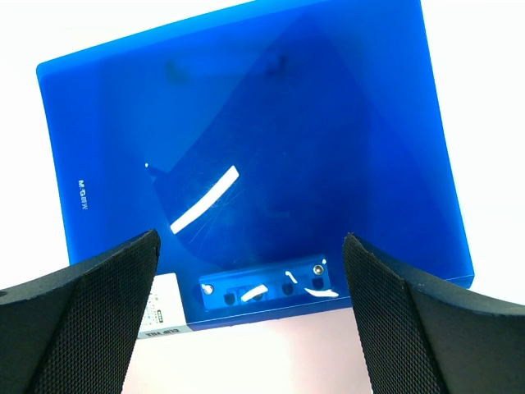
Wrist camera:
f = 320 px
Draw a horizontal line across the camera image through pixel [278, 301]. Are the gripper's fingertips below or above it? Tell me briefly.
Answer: In the camera image, the gripper's fingertips are above pixel [278, 301].
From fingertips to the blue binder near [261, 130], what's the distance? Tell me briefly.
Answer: The separation between the fingertips and the blue binder near [261, 130] measures 12.4 cm.
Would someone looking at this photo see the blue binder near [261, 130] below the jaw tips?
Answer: No.
